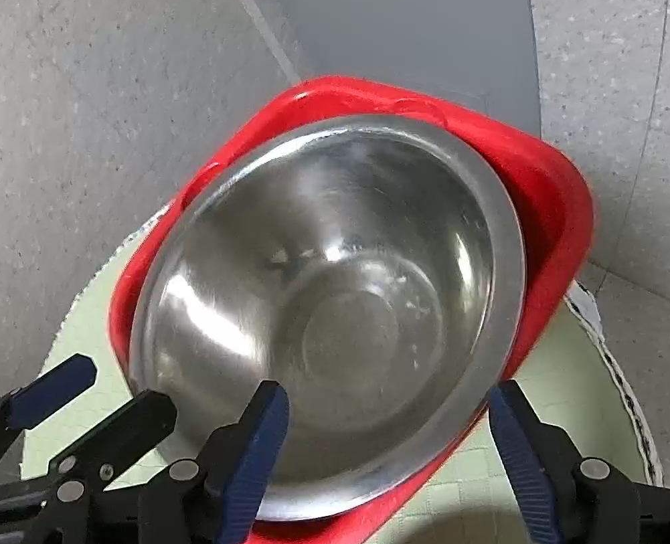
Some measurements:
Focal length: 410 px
**Question:** The spot at pixel x=413, y=187 and the spot at pixel x=661, y=239: which is further from the camera?
**Answer:** the spot at pixel x=661, y=239

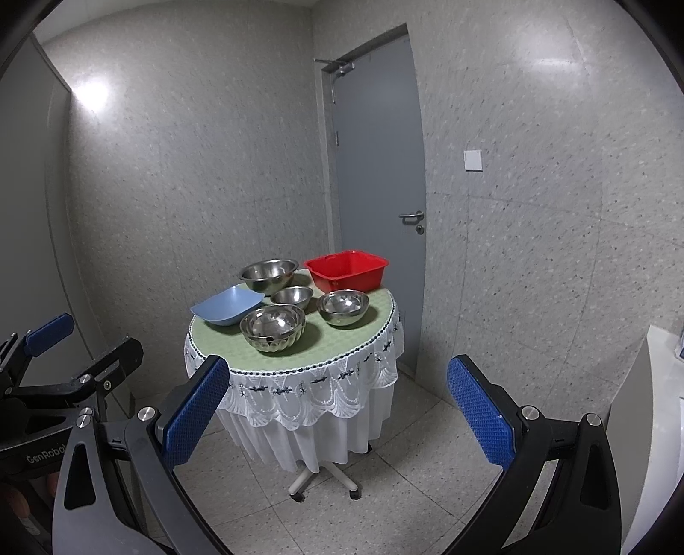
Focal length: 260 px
**Question:** The spot at pixel x=380, y=449 and the spot at pixel x=499, y=428: which is further from the camera?
**Answer:** the spot at pixel x=380, y=449

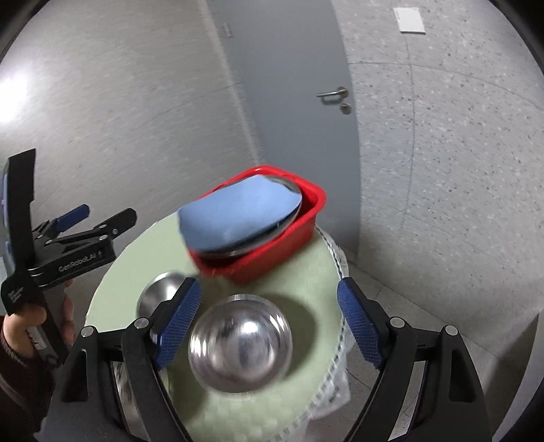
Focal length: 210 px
**Question:** The spot at pixel x=404, y=156 and the spot at pixel x=411, y=265: which is further from the camera?
**Answer:** the spot at pixel x=411, y=265

